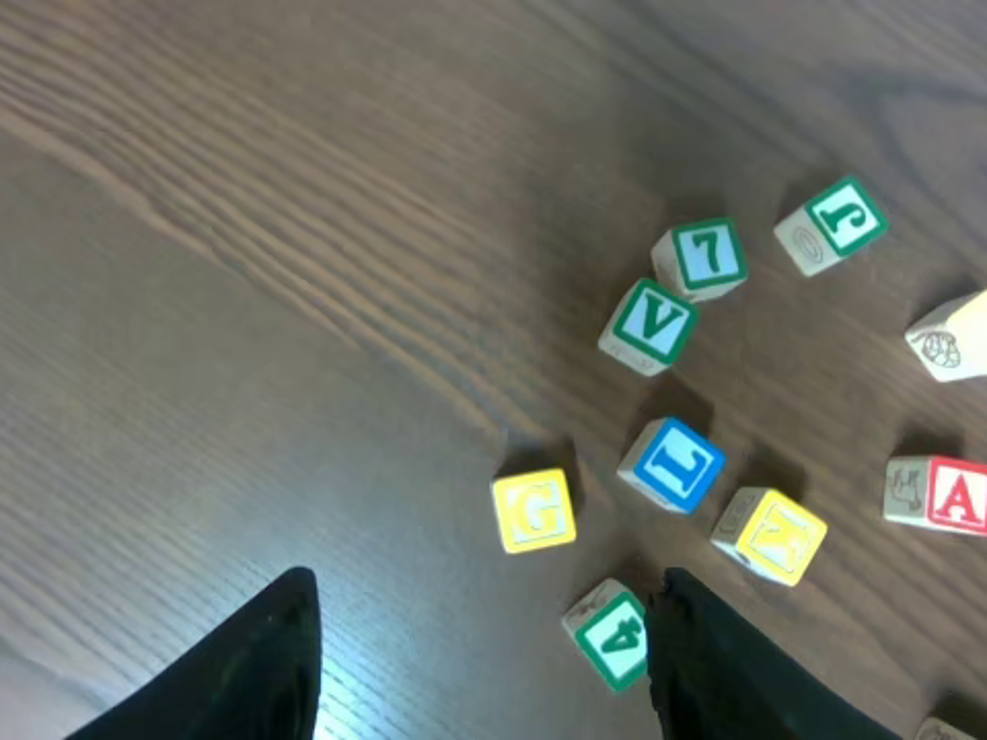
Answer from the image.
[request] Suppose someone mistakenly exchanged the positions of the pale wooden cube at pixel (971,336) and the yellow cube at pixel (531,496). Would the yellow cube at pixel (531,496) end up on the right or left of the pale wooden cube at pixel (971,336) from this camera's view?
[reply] right
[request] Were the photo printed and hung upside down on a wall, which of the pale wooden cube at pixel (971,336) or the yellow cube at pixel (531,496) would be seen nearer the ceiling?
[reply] the yellow cube
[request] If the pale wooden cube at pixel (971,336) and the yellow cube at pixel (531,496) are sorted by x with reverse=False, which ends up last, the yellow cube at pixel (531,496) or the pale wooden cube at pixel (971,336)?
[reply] the pale wooden cube
